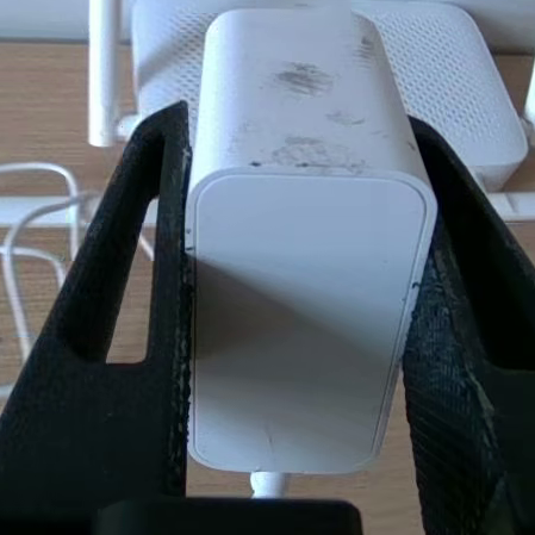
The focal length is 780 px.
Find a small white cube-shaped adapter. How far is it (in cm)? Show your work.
Position in the image: (310, 199)
Endpoints: (186, 240), (429, 240)
Span in pixels = 429 - 186 = 243 px
Physical span ≈ 3.0 cm
Depth = focal length × physical span / span in pixels = 780 × 3.0 / 243 = 9.6 cm
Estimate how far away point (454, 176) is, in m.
0.11
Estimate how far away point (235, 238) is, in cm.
9.5
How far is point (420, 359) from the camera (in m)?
0.10
